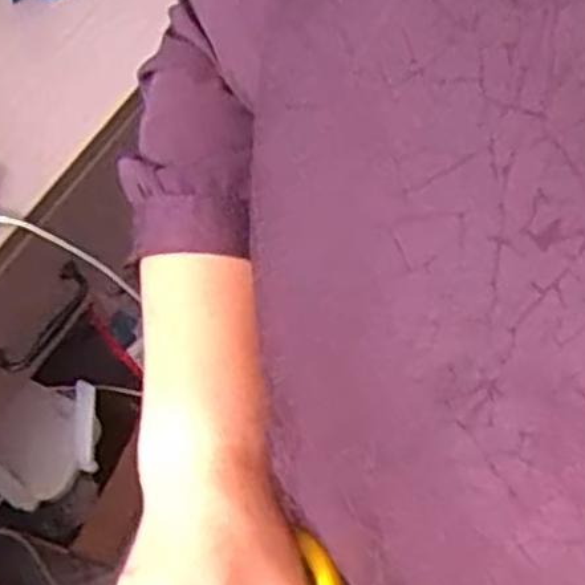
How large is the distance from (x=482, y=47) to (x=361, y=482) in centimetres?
12.6

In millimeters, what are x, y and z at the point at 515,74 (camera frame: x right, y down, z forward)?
(53, -52, 211)

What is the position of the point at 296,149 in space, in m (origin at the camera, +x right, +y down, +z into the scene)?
(0.001, -0.043, 0.269)

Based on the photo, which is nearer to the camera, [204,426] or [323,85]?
[323,85]

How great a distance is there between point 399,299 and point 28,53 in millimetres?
641

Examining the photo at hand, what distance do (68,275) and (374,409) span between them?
20.88 inches

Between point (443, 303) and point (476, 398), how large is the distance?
1.04 inches

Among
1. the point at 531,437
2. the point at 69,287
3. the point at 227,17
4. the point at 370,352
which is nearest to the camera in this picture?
the point at 531,437

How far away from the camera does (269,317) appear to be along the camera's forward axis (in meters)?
0.30

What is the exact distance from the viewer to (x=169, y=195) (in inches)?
14.67

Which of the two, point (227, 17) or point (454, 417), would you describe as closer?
point (454, 417)

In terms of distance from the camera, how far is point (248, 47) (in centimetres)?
33.7

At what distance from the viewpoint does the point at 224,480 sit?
0.33 m

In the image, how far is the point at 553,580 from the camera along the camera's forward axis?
0.21 metres

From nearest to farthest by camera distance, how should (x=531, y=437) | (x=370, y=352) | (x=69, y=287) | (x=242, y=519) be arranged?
(x=531, y=437)
(x=370, y=352)
(x=242, y=519)
(x=69, y=287)

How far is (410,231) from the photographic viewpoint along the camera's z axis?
0.23 m

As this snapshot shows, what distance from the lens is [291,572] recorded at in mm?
317

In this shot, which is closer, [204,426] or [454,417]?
[454,417]

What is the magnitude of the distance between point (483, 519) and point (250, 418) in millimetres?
131

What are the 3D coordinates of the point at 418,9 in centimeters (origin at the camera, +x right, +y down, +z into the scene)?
(3.2, -7.2, 22.9)

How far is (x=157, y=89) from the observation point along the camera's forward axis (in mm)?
403

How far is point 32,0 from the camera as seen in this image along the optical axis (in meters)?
0.76

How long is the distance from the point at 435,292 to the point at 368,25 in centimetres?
7.5
